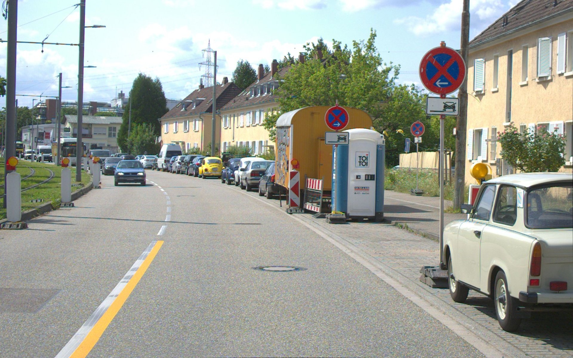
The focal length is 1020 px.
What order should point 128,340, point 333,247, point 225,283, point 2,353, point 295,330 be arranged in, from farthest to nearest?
point 333,247
point 225,283
point 295,330
point 128,340
point 2,353

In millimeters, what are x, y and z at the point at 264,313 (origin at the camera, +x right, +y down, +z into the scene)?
(-207, 1397, 10416)

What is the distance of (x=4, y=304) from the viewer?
35.2ft

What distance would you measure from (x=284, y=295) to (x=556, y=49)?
2553 cm

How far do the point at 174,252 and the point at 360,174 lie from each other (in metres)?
9.45

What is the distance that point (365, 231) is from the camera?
2235 centimetres

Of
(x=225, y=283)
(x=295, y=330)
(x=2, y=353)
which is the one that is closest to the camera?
(x=2, y=353)

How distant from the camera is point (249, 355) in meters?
8.06

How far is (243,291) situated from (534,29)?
27475 mm

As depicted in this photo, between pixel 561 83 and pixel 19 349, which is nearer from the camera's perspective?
pixel 19 349

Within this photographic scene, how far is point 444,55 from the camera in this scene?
41.5ft

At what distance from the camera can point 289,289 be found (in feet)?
40.3

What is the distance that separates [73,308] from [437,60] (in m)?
5.31

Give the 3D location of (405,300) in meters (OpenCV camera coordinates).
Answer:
(1.35, 1.40, 11.47)

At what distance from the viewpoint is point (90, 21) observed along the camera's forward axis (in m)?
55.9

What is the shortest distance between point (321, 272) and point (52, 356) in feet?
22.1

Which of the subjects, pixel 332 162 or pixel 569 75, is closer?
pixel 332 162

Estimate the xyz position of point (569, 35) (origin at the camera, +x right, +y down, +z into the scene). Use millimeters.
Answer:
(9470, -4632, 33964)

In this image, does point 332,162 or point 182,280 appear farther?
point 332,162

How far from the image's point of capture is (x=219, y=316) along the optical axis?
10.0 meters

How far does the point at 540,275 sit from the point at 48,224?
16526mm

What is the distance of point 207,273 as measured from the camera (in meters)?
14.0

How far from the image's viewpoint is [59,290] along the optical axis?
11969 millimetres
